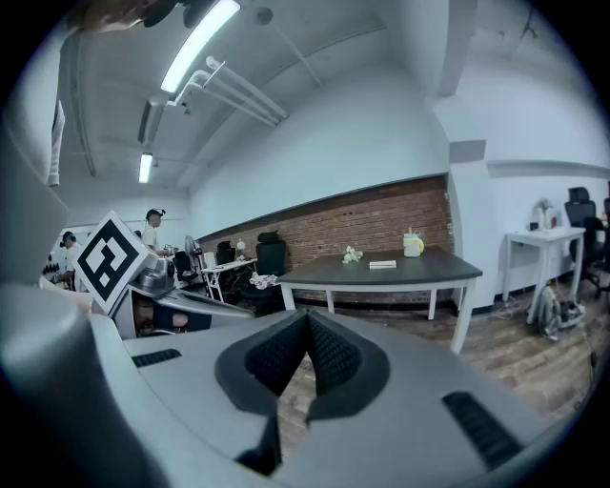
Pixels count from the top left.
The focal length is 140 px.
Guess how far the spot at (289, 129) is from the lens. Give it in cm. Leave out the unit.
167
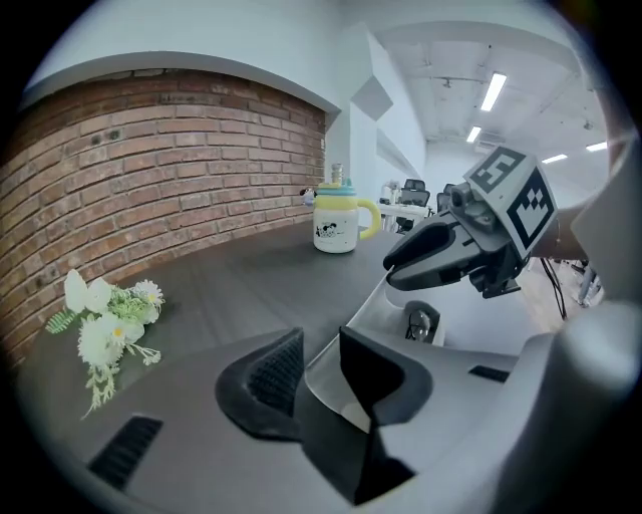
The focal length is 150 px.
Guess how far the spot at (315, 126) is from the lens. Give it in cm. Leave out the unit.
75
